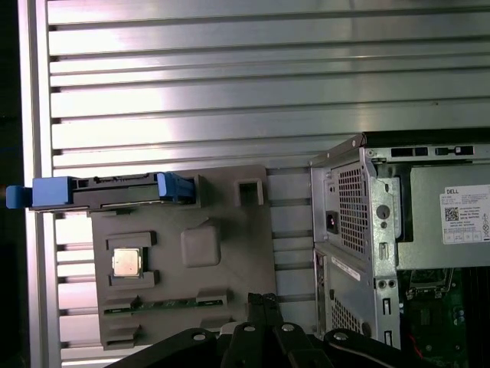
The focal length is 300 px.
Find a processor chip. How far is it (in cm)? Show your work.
Location: (126, 258)
Edge pixels: (112, 262), (141, 262)
Apparent span = 141 - 112 = 29 px
Actual span ≈ 3.3 cm
Distance from the camera = focal length × actual span / apparent span = 300 × 3.3 / 29 = 34.1 cm
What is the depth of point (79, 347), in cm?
36.8
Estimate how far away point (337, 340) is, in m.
0.106
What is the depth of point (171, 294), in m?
0.367
